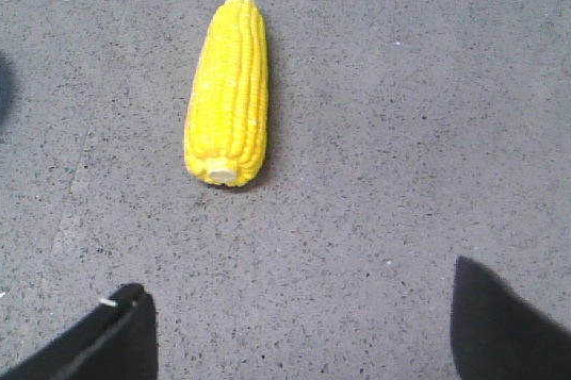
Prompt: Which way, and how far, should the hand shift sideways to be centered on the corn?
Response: Left by 4.7 centimeters

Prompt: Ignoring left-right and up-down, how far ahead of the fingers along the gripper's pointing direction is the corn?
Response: 20.8 centimeters

